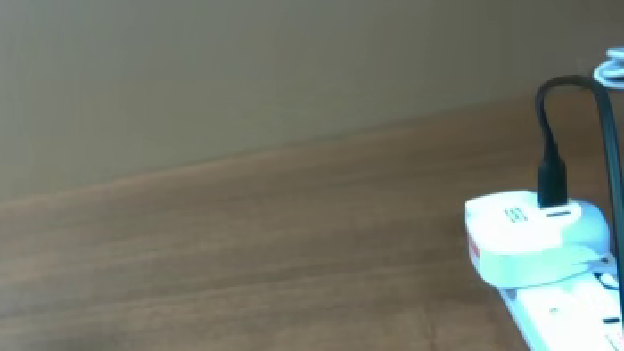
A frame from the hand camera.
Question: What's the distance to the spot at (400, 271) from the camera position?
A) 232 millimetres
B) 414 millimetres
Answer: B)

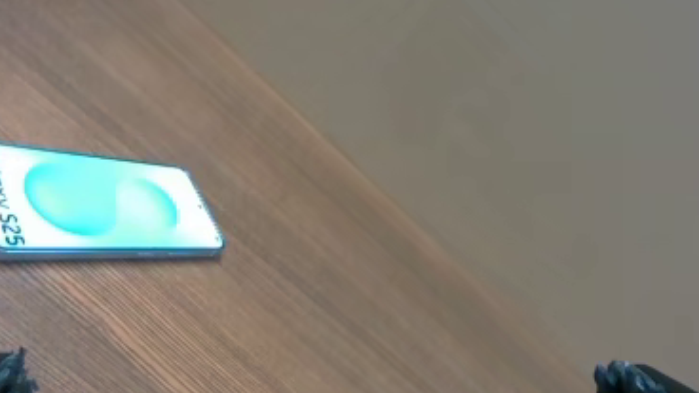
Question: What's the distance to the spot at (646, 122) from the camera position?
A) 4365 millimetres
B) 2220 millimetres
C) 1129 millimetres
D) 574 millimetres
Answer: D)

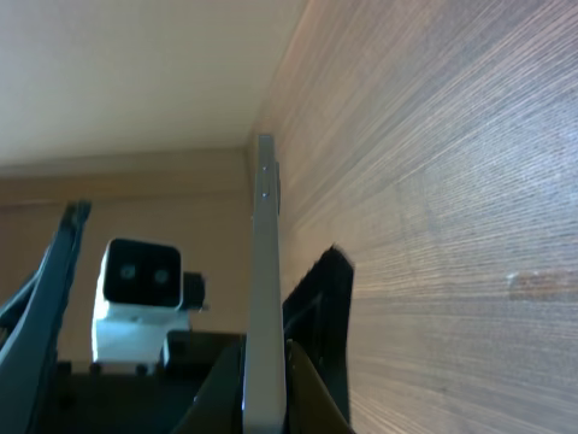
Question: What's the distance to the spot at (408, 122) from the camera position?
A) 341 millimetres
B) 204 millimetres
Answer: A)

